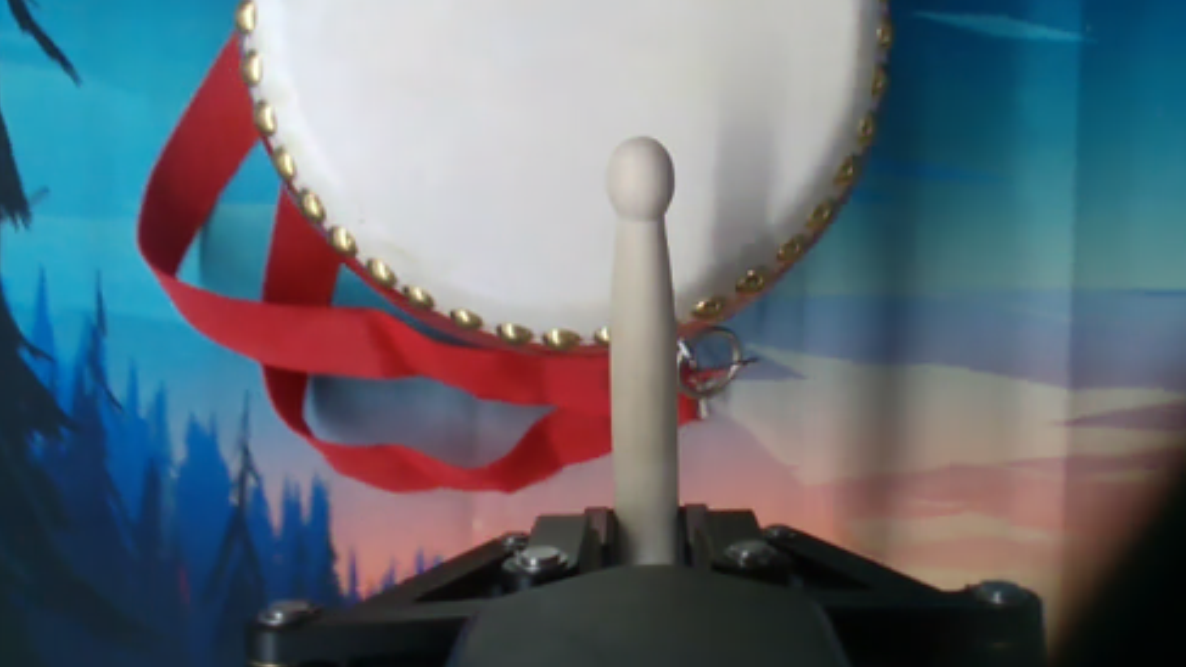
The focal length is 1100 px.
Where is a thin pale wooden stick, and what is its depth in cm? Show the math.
Position in the image: (644, 356)
Endpoints: (609, 351), (675, 350)
Size in pixels = √((675 - 609)² + (351 - 350)²) = 66 px
Physical size ≈ 1.0 cm
Depth = focal length · physical size / size in pixels = 1100 · 1.0 / 66 = 16.7 cm
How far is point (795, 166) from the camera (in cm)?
28.2
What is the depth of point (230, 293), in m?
0.384
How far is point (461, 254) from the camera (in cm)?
27.7
